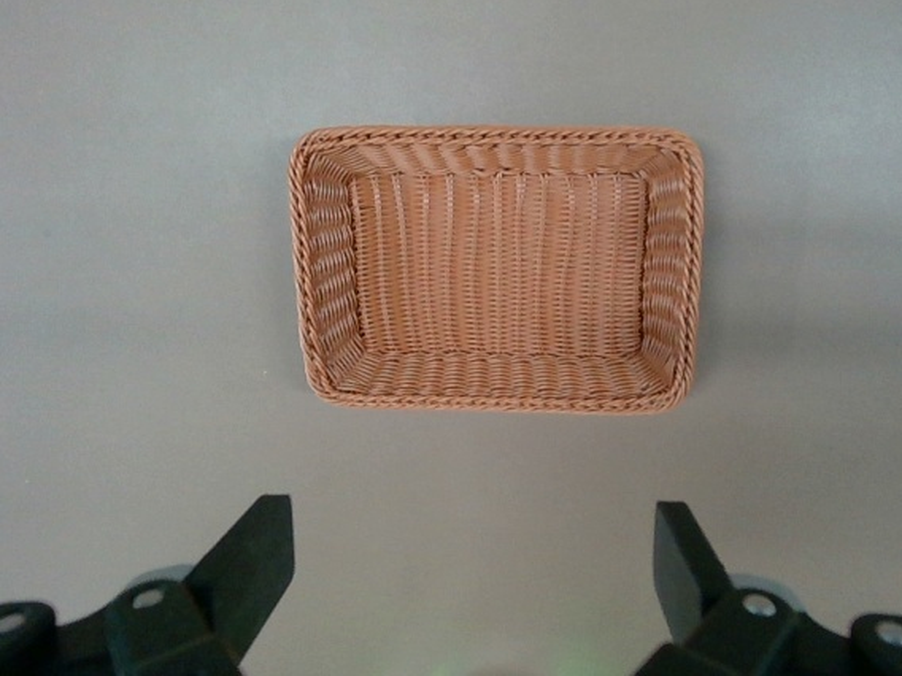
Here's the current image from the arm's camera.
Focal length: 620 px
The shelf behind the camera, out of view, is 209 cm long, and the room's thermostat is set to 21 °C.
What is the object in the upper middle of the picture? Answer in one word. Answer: Basket
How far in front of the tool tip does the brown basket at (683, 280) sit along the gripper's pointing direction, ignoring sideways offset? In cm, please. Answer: 36.3 centimeters
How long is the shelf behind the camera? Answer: The shelf behind the camera is 209 cm long.
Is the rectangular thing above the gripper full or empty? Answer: Empty
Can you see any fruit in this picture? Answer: No, none
